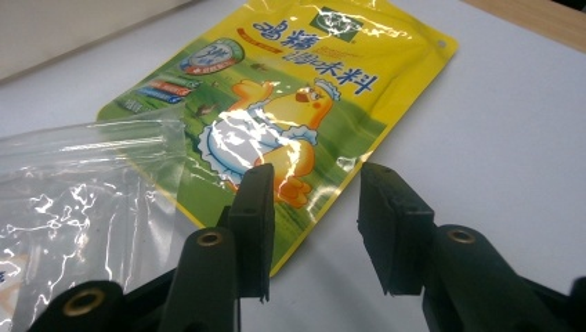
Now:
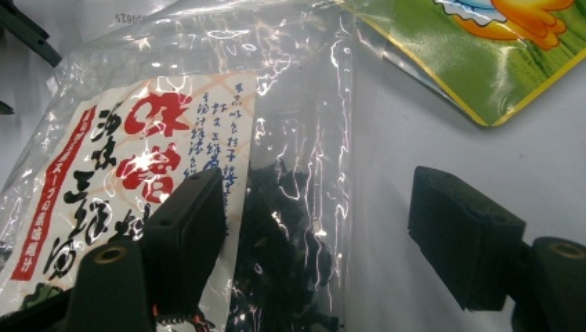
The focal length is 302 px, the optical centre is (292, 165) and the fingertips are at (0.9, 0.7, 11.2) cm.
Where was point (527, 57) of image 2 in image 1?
[285, 215]
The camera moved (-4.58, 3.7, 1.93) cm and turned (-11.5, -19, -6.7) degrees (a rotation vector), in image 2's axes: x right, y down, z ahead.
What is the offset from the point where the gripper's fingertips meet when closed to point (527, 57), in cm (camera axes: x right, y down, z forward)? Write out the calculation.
Match in image 1: (285, 215)
Lens distortion: small
Without the rotation = (285, 215) rotated by (11.5, 19, 6.7) degrees = (385, 159)
Disparity in x = 385 − 527 = -142 px
Pixels from centre = 385 − 292 = 93 px
Depth = (focal length × move right − pixels from centre × move ahead) ÷ disparity = (302 × (-4.58) − 93 × 1.93) ÷ (-142) = (-1383.16 − 179.49) ÷ (-142) = -1562.65 ÷ (-142) = 11.0 cm
Right of the camera ≈ 8.7 cm
Down from the camera ≈ -4.0 cm
Offset = (right, down, depth) − fingertips = (8.7, -4.0, 11.0) − (0.9, 0.7, 11.2) = (7.8, -4.7, -0.2) cm
Between the fingers? no
